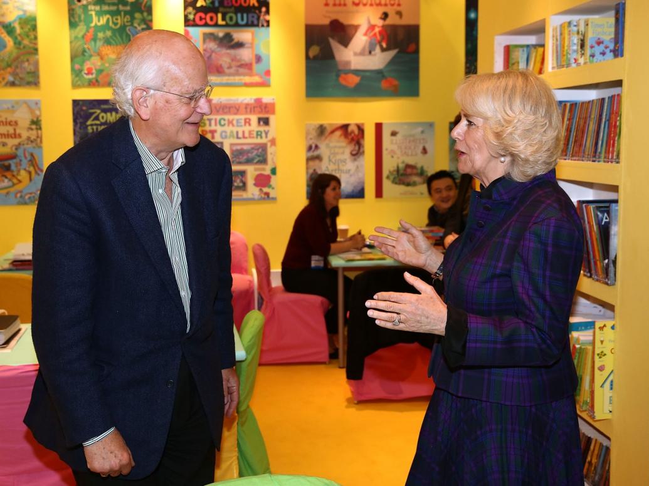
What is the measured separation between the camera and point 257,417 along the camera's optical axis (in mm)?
4886

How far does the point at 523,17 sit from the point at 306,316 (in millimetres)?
2992

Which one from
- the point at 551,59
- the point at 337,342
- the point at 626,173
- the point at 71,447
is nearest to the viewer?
the point at 71,447

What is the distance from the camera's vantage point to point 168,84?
6.32 feet

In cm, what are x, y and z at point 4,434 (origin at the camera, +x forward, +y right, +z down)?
(246, -106, 64)

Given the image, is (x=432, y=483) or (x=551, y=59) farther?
(x=551, y=59)

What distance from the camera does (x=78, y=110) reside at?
21.9 feet

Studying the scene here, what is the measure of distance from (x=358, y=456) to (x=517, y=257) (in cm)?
269

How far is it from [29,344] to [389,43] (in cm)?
485

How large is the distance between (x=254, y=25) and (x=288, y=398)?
350cm

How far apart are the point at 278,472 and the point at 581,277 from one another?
1944mm

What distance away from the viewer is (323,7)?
688 centimetres

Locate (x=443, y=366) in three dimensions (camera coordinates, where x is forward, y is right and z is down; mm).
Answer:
(2121, 336, 351)

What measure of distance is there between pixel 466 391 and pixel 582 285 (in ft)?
5.08

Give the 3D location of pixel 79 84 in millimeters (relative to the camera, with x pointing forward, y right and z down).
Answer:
(6662, -2201, -1430)

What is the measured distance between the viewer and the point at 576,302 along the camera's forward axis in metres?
3.60

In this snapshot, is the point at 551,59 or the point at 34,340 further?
the point at 551,59

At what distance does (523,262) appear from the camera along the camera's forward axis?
189 cm

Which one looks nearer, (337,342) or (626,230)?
(626,230)

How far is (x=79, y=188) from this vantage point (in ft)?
5.93

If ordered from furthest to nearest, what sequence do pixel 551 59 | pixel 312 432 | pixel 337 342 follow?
pixel 337 342, pixel 312 432, pixel 551 59

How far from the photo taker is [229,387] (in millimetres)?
2412

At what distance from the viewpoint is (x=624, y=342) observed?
9.99ft
